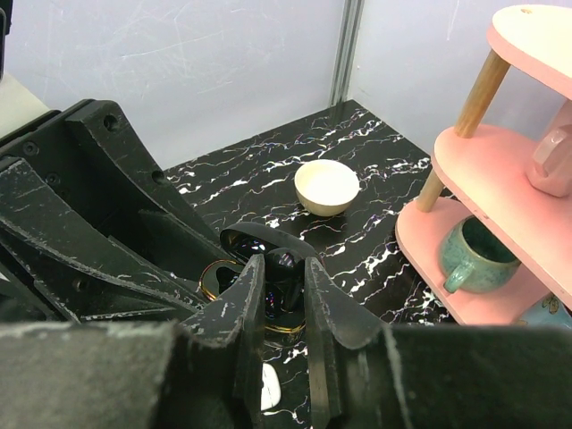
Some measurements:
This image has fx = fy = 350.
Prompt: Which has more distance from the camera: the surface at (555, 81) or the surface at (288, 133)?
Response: the surface at (288, 133)

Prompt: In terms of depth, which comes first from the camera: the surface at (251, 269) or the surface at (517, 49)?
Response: the surface at (251, 269)

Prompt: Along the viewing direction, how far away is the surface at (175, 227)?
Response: 16.9 centimetres

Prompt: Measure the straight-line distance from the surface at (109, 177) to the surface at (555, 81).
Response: 36.5 centimetres

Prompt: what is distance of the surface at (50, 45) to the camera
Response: 49.9 centimetres

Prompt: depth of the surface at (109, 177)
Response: 16.4 centimetres

